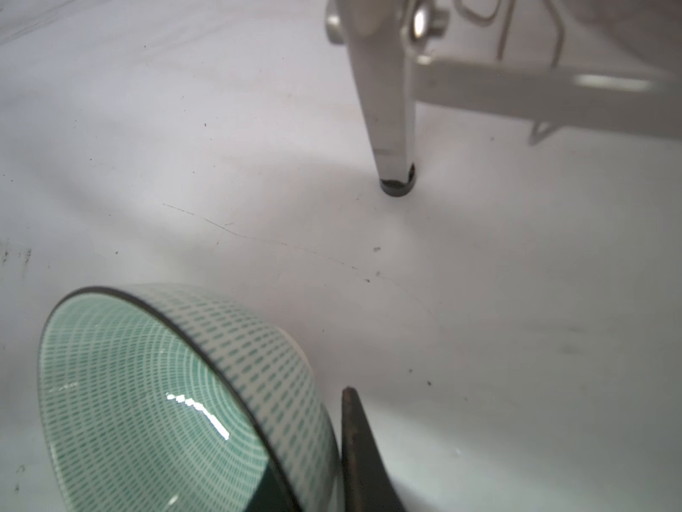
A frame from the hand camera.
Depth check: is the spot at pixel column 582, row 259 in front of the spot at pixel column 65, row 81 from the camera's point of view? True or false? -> True.
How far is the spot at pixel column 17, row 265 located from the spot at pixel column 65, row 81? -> About 13.0 cm.
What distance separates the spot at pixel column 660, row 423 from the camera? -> About 10.8 cm.
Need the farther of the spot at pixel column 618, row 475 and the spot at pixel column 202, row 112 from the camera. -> The spot at pixel column 202, row 112.
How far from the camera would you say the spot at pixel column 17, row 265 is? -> About 18.8 cm.
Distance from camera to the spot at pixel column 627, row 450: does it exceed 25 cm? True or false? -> False.
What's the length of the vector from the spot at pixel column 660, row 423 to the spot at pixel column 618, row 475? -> About 2.2 cm.
